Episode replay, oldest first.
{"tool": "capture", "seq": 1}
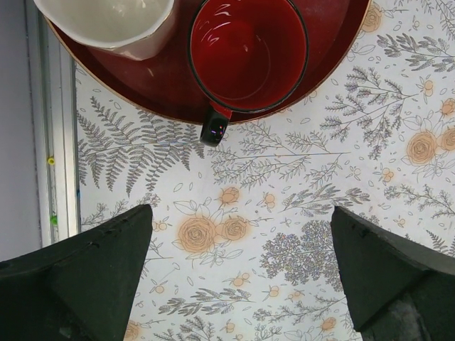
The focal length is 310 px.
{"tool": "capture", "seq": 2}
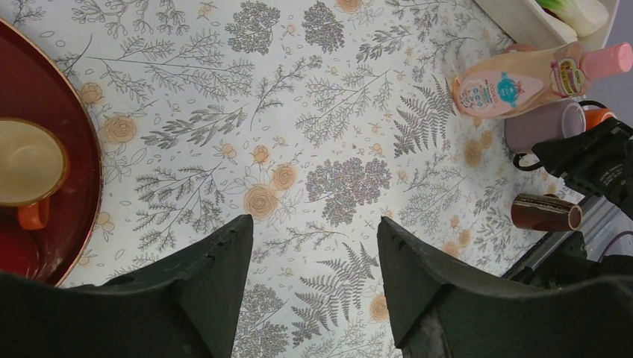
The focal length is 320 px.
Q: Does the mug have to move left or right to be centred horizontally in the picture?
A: Right.
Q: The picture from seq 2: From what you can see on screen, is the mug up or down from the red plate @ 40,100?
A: Down.
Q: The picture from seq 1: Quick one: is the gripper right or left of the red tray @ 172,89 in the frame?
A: Right.
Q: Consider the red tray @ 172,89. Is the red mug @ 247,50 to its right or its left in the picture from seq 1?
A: Right.
